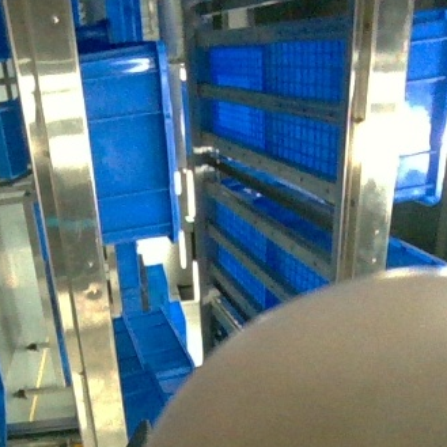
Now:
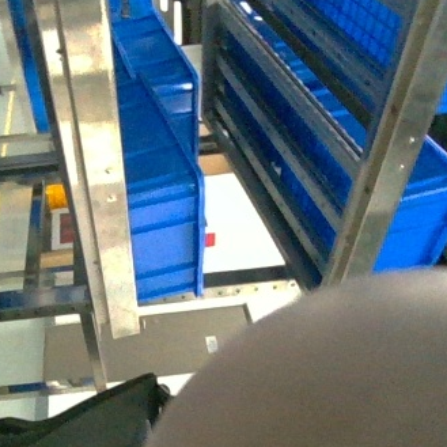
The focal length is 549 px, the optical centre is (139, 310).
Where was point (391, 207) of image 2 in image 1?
out of view
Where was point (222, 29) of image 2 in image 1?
[216, 322]
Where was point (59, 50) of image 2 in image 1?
[82, 374]
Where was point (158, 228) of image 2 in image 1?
out of view
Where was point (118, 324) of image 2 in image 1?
out of view
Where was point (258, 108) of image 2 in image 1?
hidden
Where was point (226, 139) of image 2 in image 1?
hidden
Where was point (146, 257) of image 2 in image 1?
out of view
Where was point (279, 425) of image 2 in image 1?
on the gripper
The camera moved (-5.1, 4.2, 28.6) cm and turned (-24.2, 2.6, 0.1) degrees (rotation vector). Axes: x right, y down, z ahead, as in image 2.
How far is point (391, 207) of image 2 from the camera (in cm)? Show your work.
In image 1: out of view, so can't triangulate
Depth by eye ≈ 107.5 cm
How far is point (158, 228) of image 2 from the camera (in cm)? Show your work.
In image 1: out of view, so can't triangulate
Depth by eye ≈ 111.9 cm
